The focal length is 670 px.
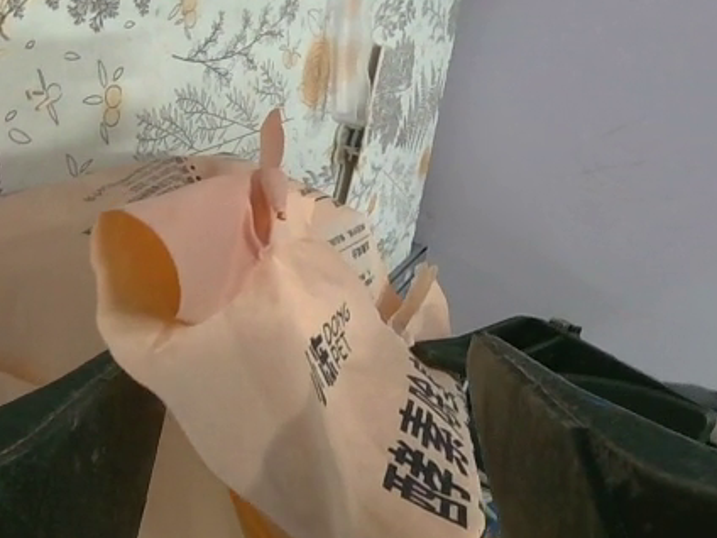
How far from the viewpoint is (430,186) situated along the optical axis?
2.837 feet

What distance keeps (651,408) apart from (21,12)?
10.87 inches

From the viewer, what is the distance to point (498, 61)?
0.79m

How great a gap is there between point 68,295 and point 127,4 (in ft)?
0.47

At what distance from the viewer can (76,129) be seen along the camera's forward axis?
242 mm

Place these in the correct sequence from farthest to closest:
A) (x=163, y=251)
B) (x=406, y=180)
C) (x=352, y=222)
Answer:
(x=406, y=180) > (x=352, y=222) > (x=163, y=251)

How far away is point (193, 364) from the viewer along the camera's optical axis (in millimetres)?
117

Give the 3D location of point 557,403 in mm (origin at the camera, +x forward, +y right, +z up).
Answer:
(101, 30, -20)

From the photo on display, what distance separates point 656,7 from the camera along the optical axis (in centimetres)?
72.2

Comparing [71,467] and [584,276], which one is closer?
[71,467]

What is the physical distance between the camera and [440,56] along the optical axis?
71.5cm

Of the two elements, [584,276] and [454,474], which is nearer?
[454,474]

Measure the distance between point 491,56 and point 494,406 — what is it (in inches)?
28.61

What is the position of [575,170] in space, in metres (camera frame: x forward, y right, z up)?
(0.799, 0.257, 0.117)

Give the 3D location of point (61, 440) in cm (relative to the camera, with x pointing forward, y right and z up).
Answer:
(8.9, -4.1, -2.4)

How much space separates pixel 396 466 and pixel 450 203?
72.6 cm

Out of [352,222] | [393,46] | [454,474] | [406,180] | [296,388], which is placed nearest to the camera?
[296,388]

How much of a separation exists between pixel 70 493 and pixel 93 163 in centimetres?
19.1

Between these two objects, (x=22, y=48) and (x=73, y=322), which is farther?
(x=22, y=48)

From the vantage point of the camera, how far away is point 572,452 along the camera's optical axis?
91 millimetres

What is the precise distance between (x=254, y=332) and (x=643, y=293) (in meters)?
0.77

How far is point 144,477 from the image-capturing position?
5.13 inches

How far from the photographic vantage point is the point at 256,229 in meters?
0.15
